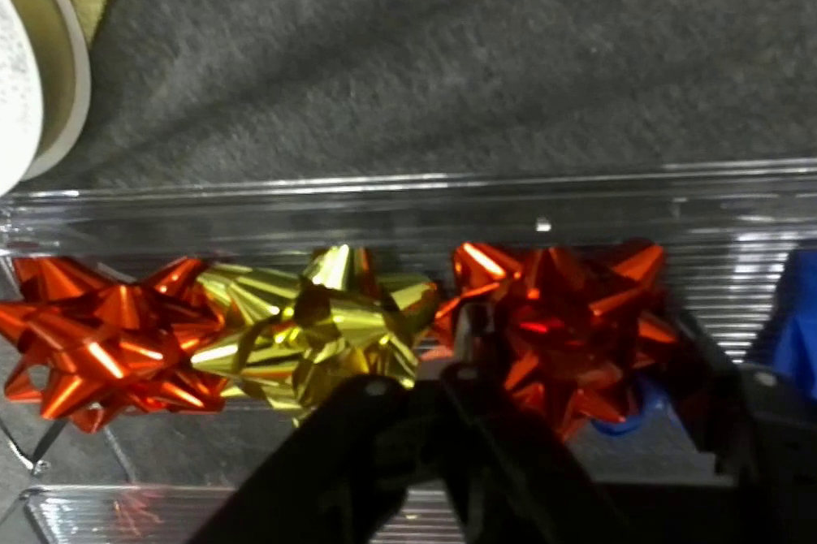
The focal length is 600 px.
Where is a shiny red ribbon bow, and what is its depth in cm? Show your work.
Position in the image: (110, 332)
Edges: (16, 347), (210, 338)
Span in pixels = √((210 − 16)² + (347 − 338)²) = 194 px
Actual span ≈ 5.5 cm
Distance from the camera = focal length × actual span / span in pixels = 600 × 5.5 / 194 = 17.0 cm
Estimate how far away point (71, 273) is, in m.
0.158
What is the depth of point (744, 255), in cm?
16.5
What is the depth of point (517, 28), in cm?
14.1
